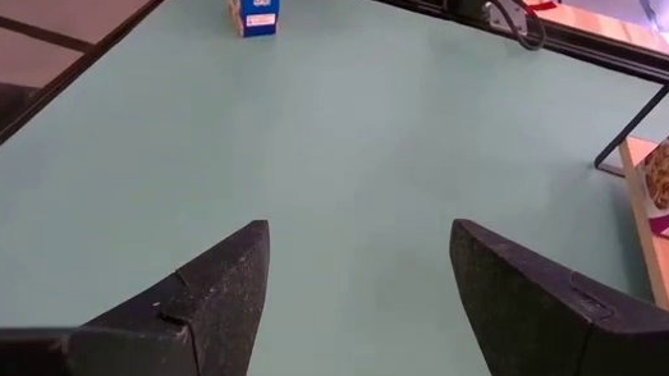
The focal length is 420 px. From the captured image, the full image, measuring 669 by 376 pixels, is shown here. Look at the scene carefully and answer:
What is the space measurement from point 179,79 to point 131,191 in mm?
142

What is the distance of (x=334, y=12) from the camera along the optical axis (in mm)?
540

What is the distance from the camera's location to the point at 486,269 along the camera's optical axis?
0.288ft

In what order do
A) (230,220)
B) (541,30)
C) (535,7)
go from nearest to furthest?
(230,220)
(541,30)
(535,7)

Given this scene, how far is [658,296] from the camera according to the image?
0.990ft

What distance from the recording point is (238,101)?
40.9 centimetres

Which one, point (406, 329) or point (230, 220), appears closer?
point (406, 329)

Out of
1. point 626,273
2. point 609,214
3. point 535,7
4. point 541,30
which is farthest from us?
point 535,7

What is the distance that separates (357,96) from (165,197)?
0.725 ft

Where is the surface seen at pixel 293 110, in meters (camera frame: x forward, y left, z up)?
(0.413, 0.041, 0.078)

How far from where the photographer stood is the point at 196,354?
0.062 meters

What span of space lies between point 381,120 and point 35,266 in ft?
1.031

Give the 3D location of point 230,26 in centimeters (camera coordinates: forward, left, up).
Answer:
(48.5, 12.3, 19.2)

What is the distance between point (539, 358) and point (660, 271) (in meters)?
0.314

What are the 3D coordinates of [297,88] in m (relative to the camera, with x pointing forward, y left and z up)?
(0.433, 0.039, 0.104)

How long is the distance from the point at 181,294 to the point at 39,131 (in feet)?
1.202

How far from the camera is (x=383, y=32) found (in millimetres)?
526

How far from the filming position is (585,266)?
35.2 centimetres

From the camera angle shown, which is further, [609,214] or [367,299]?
[609,214]

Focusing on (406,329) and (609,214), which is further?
(609,214)

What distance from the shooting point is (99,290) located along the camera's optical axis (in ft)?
0.909

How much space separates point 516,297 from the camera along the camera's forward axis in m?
0.077

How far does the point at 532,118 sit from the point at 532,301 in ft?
1.468
